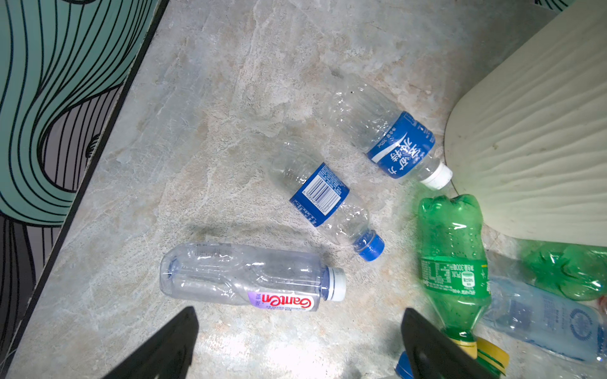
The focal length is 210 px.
quick one: x, y, z of the blue label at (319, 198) from the camera in cm? axes x right, y up, z forward. -> (2.0, -0.3, 21.6)
